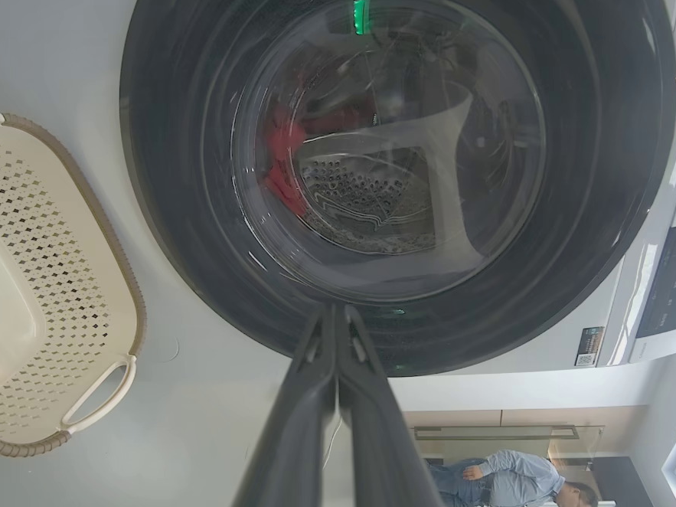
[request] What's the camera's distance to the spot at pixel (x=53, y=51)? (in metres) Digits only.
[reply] 0.293
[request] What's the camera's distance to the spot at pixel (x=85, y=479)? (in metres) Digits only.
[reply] 0.517
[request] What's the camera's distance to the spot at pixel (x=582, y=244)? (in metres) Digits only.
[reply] 0.307
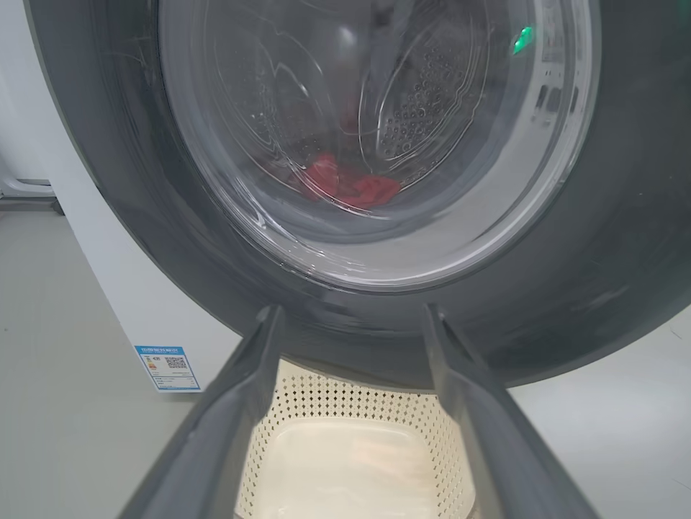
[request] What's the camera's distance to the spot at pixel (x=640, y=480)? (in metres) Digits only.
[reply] 0.442
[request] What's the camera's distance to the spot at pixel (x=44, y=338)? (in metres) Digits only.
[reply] 0.578
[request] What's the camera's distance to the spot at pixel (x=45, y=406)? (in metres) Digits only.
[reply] 0.493
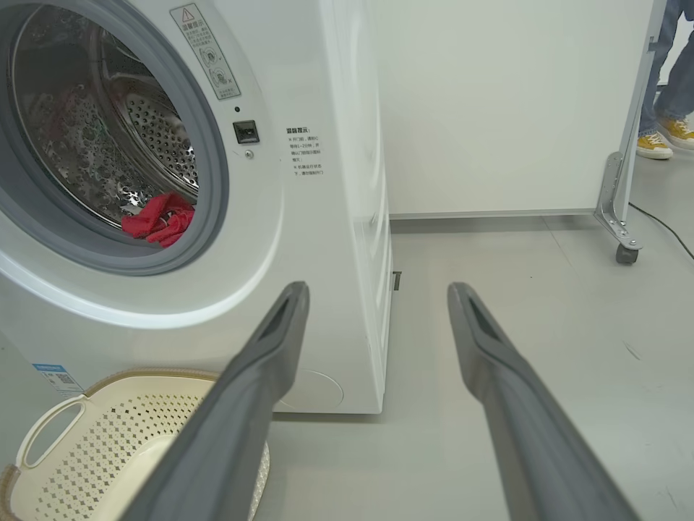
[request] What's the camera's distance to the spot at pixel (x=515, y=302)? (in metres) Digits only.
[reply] 0.749
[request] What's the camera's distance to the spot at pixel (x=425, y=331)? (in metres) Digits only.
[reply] 0.709
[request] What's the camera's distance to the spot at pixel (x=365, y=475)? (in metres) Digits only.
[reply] 0.492
